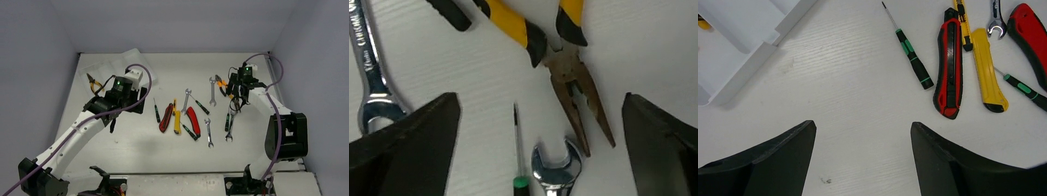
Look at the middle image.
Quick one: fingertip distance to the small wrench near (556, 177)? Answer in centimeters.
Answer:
It measures 10.2 cm.
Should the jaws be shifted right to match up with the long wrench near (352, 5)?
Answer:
no
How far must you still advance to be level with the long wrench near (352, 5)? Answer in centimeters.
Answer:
About 8.5 cm along the axis.
